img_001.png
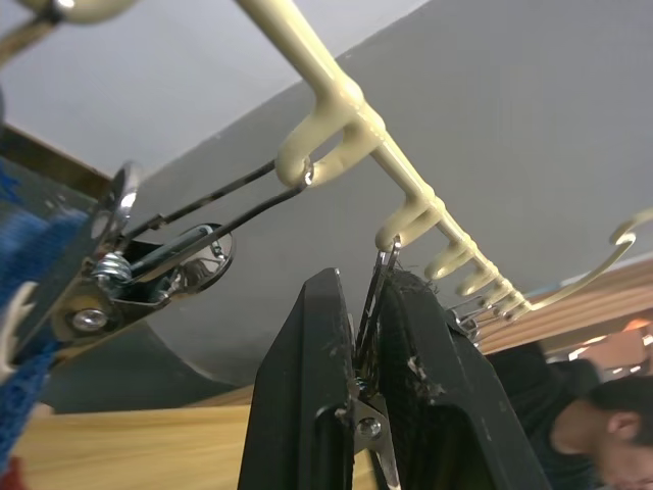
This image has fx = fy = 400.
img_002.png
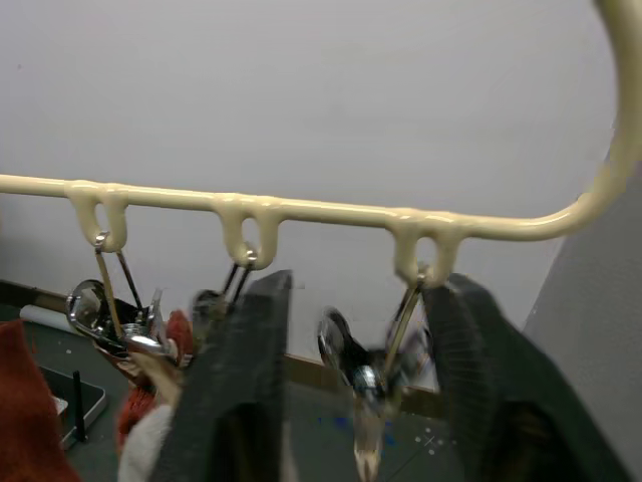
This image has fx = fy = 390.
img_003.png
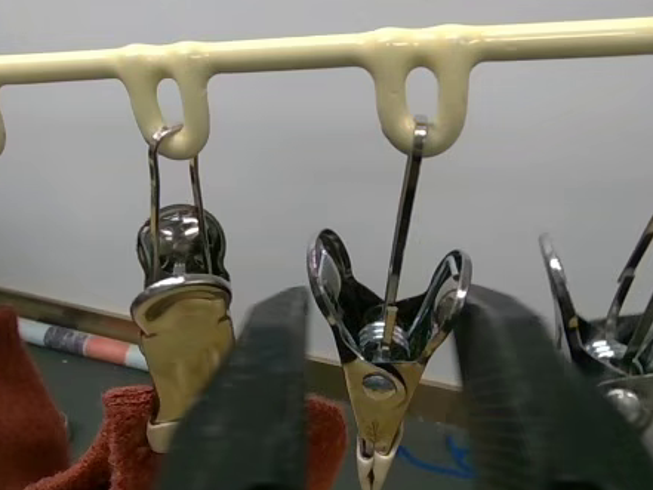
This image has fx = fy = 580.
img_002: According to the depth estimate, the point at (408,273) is 4.0 inches from the camera.
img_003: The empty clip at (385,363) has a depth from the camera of 4.4 inches.
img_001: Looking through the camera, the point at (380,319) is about 3.3 inches away.
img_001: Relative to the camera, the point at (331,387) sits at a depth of 2.3 inches.
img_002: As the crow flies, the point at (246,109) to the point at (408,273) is 29.7 inches.
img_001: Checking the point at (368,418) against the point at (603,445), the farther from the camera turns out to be the point at (603,445).
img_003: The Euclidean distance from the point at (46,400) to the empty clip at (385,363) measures 5.4 inches.
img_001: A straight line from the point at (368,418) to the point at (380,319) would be 0.8 inches long.
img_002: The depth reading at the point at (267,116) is 30.8 inches.
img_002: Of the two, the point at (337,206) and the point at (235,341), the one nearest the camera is the point at (235,341).
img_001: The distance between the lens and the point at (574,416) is 34.3 inches.
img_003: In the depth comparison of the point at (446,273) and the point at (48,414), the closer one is the point at (446,273).
